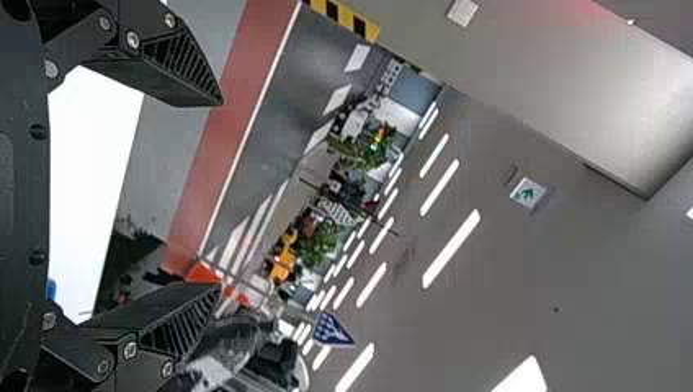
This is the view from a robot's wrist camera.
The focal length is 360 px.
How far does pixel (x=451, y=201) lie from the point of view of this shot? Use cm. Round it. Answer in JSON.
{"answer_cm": 571}
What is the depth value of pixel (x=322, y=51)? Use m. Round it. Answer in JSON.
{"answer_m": 4.48}
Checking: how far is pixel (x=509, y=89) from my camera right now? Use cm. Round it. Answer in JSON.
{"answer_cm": 202}
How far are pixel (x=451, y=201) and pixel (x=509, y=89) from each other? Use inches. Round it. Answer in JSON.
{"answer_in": 151}
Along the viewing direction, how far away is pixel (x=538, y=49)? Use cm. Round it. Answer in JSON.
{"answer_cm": 193}
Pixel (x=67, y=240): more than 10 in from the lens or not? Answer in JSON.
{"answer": true}
